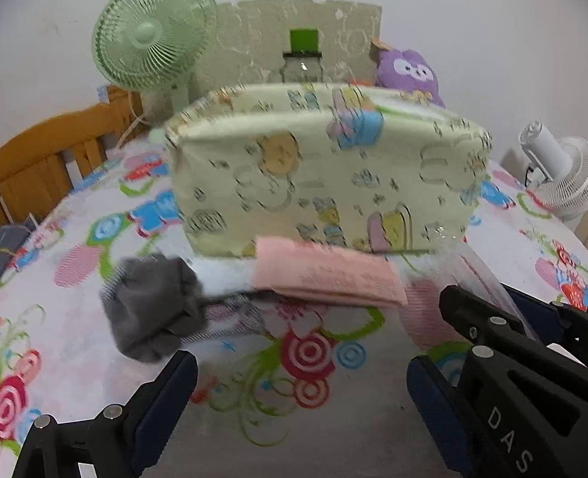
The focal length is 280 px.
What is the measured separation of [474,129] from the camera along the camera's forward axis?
0.15 meters

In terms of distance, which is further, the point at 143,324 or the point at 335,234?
the point at 335,234

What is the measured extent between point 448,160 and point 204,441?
19.6 centimetres

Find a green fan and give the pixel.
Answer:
(151,34)

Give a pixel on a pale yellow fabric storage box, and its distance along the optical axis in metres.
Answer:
[324, 171], 0.146 metres

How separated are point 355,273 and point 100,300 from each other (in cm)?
17.7

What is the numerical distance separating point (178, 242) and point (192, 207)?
0.07m

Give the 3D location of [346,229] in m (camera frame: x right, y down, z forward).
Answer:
(0.032, -0.006, 0.172)

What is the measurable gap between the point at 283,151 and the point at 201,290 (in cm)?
8.5

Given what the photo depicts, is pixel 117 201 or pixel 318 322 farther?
pixel 117 201

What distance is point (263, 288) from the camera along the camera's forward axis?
0.14 metres

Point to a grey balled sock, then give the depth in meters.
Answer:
[151,304], 0.117 meters

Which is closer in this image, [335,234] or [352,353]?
[352,353]

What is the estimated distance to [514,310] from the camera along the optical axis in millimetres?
103

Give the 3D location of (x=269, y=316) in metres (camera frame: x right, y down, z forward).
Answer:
(-0.014, 0.043, 0.154)

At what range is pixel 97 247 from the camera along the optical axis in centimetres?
21.4

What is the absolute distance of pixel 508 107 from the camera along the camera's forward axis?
0.57 m

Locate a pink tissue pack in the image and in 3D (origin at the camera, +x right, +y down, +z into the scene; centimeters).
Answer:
[329, 277], at (2.0, 2.1, 15.3)

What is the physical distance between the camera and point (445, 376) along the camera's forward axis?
11.7cm

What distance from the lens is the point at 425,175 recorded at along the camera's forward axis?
0.15m

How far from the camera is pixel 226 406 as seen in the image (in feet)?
0.36
